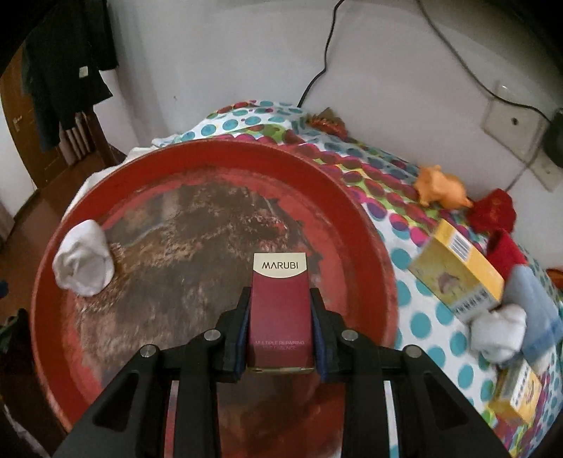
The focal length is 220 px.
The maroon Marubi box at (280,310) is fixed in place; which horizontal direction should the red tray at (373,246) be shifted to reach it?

left

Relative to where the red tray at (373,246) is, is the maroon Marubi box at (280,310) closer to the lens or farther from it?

closer

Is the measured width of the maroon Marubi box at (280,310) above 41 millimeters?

No

